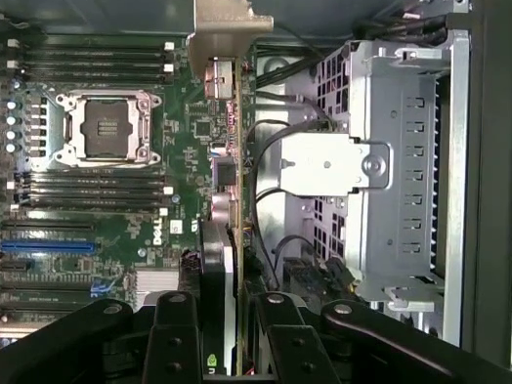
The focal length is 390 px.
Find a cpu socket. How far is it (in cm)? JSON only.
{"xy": [106, 120], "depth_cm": 37.3}
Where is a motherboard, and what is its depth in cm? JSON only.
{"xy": [93, 149], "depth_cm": 37.3}
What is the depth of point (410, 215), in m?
0.300
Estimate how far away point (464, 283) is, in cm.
23.2
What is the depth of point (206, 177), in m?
0.379
